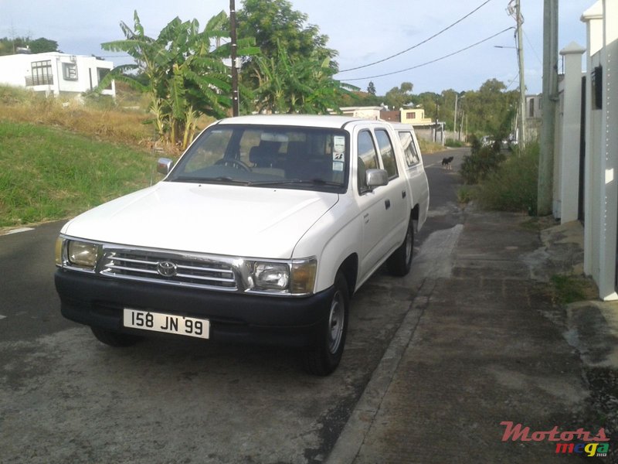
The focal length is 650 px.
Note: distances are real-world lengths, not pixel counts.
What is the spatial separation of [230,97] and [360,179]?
60.5ft

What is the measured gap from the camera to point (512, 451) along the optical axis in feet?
11.8

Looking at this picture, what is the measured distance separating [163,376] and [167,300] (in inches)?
31.7

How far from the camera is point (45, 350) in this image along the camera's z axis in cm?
511

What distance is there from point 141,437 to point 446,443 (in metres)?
1.73

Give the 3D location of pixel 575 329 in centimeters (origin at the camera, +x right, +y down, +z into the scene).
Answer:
(227, 83, 557)

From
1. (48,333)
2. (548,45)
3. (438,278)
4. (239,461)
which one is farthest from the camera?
(548,45)

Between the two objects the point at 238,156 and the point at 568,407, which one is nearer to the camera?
the point at 568,407

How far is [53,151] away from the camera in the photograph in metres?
16.2

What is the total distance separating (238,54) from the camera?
21609 millimetres

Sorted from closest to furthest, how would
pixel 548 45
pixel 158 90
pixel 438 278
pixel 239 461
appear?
pixel 239 461
pixel 438 278
pixel 548 45
pixel 158 90

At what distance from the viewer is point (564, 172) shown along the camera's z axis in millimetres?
10117

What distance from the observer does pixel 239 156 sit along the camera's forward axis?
5.88 metres

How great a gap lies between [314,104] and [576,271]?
61.8 feet

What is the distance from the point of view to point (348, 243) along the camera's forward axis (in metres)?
4.84

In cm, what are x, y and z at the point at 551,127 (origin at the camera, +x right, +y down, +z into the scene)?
(418, -179, 1127)

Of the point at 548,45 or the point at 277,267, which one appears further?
the point at 548,45

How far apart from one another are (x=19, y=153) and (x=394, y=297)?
1169 centimetres

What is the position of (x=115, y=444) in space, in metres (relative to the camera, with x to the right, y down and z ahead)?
(-1.08, 1.19, 3.65)

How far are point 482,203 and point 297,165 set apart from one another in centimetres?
884

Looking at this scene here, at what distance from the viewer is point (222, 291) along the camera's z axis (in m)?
4.05

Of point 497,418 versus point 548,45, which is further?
point 548,45

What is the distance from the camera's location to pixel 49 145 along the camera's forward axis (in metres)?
16.7
